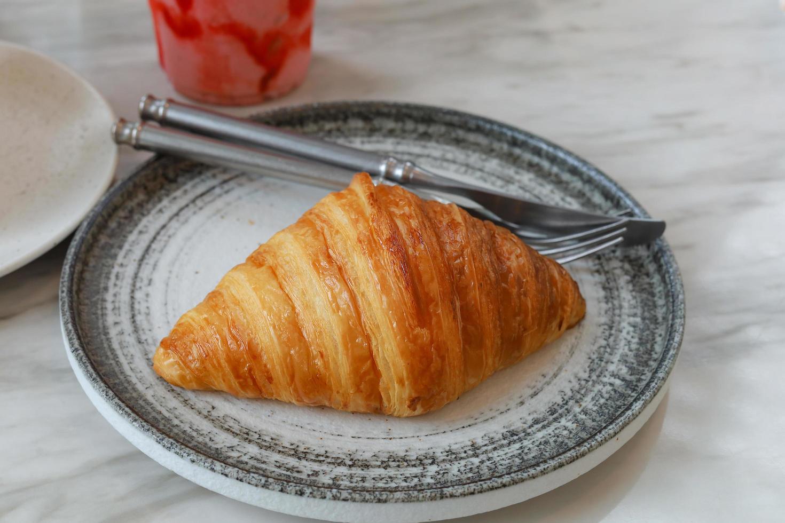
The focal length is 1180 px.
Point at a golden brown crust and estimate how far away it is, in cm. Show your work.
Position in the image: (373, 308)
Edge pixels: (159, 346), (571, 280)
Size in the image = sqrt((571 - 159)**2 + (346 - 280)**2) = 417 px
True size ~ 15.0 cm
Distance from the camera = focal length * true size / size in the image = 1180 * 15.0 / 417 = 42.4 cm
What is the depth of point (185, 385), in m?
0.42
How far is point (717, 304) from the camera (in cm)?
49.9
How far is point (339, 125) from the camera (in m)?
0.55
